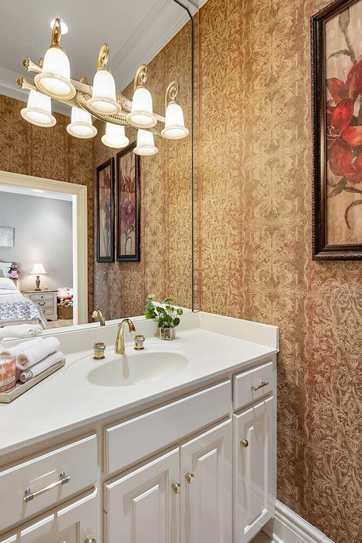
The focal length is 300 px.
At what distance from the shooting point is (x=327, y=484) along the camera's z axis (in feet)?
4.14

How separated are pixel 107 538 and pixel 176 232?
4.32 ft

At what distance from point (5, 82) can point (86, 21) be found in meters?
0.48

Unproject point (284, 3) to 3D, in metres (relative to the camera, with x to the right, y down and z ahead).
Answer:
(0.46, -1.20, 1.28)

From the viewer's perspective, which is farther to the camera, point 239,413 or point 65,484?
point 239,413

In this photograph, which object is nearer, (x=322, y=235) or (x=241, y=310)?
(x=322, y=235)

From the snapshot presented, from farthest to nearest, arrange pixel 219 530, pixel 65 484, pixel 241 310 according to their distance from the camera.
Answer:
pixel 241 310
pixel 219 530
pixel 65 484

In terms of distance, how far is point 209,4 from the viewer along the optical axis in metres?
1.64

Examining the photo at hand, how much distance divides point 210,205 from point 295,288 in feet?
2.21

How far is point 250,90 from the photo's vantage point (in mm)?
1441

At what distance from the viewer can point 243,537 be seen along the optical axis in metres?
1.27

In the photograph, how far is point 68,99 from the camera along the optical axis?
1.22 meters

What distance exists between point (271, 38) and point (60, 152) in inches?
43.4

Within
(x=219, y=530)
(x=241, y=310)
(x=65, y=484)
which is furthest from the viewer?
(x=241, y=310)

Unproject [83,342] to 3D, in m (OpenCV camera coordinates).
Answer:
(-0.43, 0.31, 1.34)

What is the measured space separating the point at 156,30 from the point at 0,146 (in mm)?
1079

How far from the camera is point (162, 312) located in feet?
5.16

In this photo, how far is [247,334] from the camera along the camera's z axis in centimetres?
152

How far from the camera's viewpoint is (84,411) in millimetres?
822

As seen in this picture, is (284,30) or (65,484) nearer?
(65,484)

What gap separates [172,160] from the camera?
5.59ft

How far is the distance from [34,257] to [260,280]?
100 cm

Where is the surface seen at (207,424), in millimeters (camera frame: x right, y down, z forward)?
(94, 547, 1109)
